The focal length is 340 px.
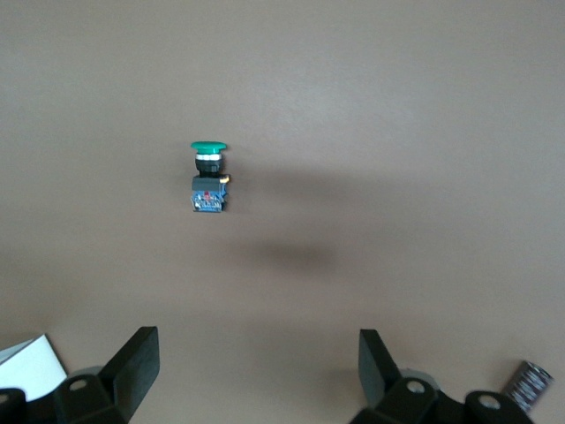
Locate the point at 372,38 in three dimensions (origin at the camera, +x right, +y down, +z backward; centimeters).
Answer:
(9.4, -18.7, -36.2)

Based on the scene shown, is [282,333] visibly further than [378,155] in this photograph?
Yes

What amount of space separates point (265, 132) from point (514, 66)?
274 millimetres

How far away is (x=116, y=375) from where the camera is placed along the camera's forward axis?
113 millimetres

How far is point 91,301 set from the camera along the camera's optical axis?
462 millimetres

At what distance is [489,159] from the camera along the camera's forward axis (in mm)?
380

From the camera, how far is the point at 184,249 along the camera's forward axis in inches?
17.09

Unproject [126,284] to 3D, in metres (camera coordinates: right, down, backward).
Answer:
(-0.210, 0.095, -0.452)

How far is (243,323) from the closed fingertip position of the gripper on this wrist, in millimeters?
302

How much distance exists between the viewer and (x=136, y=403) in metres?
0.125

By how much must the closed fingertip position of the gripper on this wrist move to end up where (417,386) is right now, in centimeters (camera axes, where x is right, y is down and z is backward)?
(5.1, -0.7, 6.0)

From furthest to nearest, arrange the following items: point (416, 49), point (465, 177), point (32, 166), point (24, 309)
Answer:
point (24, 309) → point (32, 166) → point (465, 177) → point (416, 49)

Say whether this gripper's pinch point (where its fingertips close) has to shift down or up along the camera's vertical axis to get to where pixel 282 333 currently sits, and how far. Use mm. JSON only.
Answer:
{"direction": "down", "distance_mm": 98}

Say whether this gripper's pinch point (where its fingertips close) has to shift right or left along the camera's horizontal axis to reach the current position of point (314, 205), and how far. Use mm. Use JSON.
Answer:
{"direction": "right", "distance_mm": 46}

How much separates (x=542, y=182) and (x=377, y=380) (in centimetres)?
37.9

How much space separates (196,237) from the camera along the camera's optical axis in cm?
42.9

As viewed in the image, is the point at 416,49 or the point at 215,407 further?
the point at 215,407

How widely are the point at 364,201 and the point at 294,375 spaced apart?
254 mm

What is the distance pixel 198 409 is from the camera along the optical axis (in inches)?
19.15

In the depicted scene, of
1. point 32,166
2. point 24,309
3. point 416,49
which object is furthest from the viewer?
point 24,309

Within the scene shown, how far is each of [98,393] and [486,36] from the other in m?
0.437

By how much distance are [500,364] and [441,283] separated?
137 mm

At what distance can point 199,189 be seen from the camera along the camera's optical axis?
384 millimetres

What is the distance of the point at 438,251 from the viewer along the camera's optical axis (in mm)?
408

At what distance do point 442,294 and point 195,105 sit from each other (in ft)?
1.226

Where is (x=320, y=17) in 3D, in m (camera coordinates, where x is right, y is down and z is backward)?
(0.039, -0.209, -0.362)
